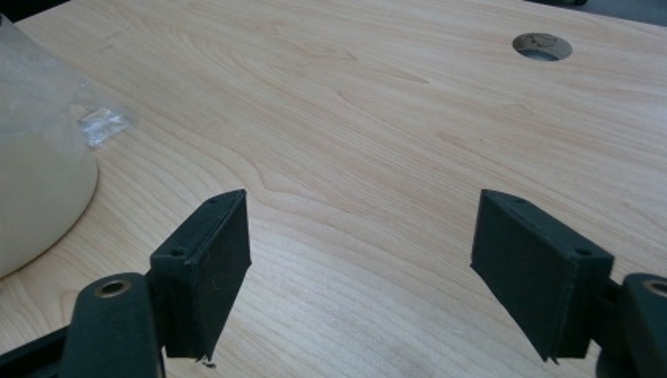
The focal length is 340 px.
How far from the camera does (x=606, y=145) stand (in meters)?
0.23

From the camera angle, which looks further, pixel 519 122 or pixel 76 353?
pixel 519 122

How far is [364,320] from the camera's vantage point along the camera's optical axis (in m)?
0.17

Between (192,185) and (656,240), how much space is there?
274 millimetres

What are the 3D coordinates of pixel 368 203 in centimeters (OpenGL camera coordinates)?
(2.2, -0.9, -21.1)

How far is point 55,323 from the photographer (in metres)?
0.18

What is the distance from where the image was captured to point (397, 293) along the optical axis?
0.574ft

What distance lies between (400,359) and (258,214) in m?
0.11

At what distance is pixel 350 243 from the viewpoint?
0.20m

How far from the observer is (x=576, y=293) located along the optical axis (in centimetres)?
6.8

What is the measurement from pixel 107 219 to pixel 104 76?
188mm

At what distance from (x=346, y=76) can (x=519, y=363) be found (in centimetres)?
23.9

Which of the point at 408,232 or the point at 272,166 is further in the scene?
the point at 272,166

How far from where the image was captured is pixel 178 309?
0.221 ft

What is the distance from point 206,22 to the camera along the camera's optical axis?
385 mm

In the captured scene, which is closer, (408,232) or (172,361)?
(172,361)

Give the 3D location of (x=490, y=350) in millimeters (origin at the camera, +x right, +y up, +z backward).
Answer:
(72, -74, -155)
